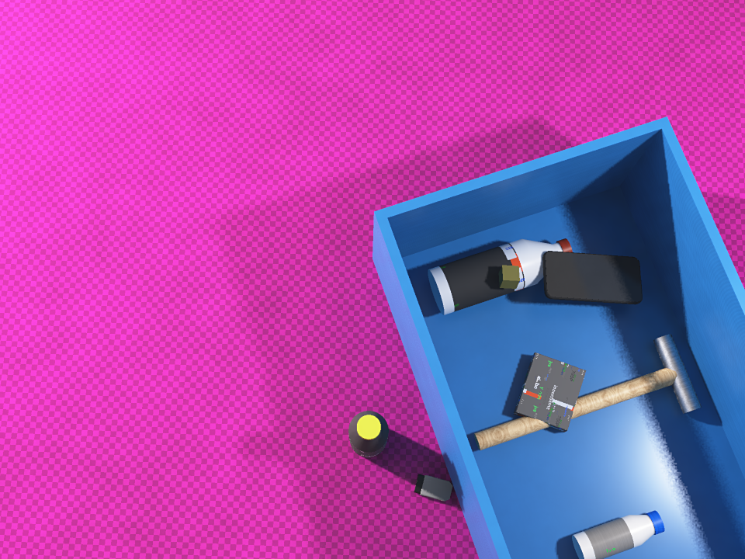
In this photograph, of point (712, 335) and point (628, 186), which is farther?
point (628, 186)

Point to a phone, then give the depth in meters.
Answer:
(592, 277), 1.389 meters

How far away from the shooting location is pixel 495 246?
145.9 centimetres

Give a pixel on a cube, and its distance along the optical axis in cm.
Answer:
[509,276], 135.1 cm

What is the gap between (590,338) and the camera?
142.6 centimetres

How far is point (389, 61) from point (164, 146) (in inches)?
14.52

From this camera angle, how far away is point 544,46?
1543mm

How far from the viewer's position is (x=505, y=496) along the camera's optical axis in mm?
1370

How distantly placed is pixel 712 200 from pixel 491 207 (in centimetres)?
36.7

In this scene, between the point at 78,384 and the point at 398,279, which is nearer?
the point at 398,279

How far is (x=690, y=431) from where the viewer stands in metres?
1.39

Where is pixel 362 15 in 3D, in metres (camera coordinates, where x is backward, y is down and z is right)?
(-1.554, -0.413, -0.015)

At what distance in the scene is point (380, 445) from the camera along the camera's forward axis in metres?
1.27

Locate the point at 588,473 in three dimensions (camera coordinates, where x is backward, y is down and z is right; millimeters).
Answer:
(-1378, 269, 301)

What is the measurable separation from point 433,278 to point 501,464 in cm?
27.6

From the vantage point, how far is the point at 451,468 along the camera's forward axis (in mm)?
1329

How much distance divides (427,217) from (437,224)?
0.05 metres

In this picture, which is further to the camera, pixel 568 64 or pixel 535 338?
pixel 568 64

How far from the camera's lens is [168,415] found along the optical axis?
4.581ft
